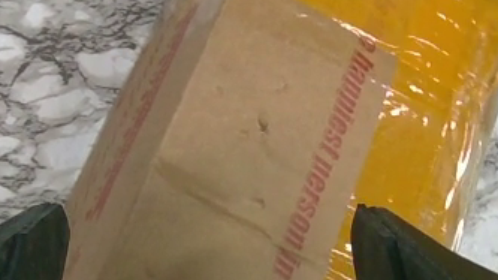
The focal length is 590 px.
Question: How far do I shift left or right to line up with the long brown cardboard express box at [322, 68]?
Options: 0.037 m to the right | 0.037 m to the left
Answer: 0.037 m to the right

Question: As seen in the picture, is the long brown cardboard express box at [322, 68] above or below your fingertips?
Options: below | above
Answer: above

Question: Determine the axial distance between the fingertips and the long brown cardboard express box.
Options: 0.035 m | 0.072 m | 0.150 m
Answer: 0.072 m

